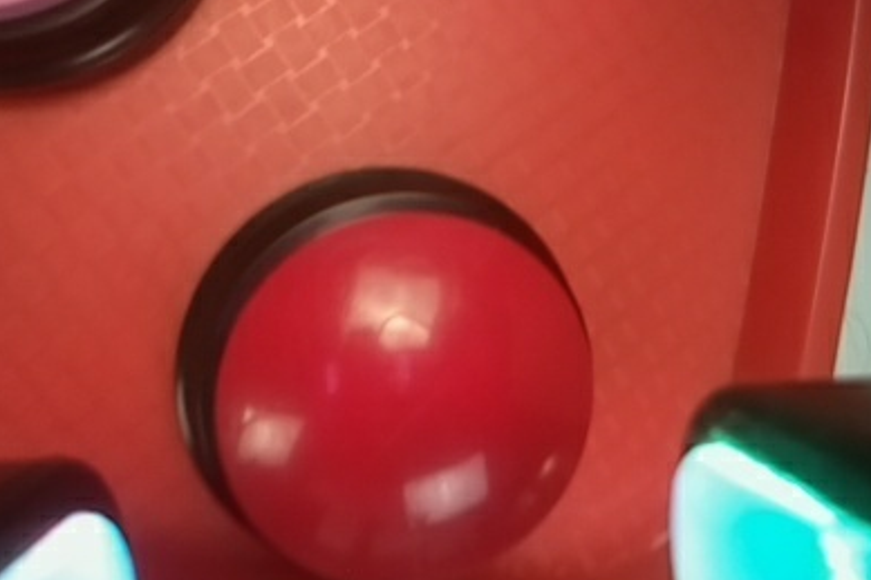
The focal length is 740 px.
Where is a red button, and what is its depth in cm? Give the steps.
Location: (404, 390)
Endpoints: (263, 209), (509, 547)
Apparent span = sqrt((509 - 263)**2 + (547 - 209)**2) = 418 px
Real span ~ 8.0 cm
Depth = focal length * real span / apparent span = 740 * 8.0 / 418 = 14.2 cm
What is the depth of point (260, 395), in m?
0.127
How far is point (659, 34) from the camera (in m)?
0.177
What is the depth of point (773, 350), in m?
0.179
